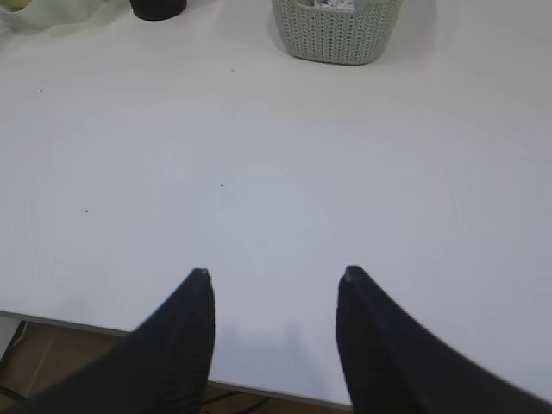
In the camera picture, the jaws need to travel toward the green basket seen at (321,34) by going up.
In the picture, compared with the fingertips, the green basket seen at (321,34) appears higher.
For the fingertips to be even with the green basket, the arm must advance 413 millimeters.
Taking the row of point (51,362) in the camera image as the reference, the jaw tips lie above it.
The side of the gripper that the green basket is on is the right.
